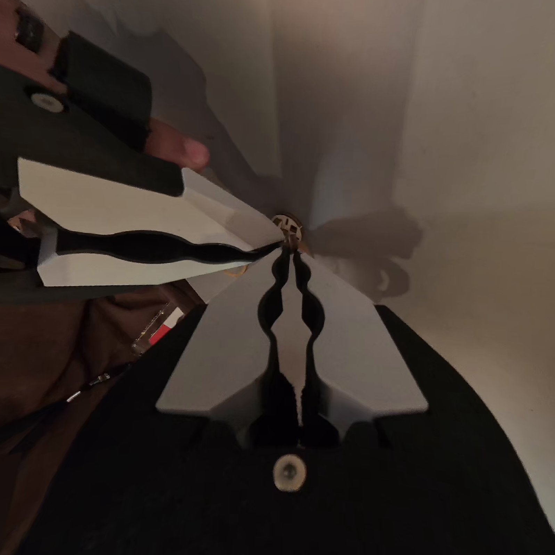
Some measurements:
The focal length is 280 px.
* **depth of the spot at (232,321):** 4 in
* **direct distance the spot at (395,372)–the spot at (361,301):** 1 in
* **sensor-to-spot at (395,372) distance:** 3 in
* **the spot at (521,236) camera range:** 4 in
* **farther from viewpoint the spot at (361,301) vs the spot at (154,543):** The spot at (361,301)
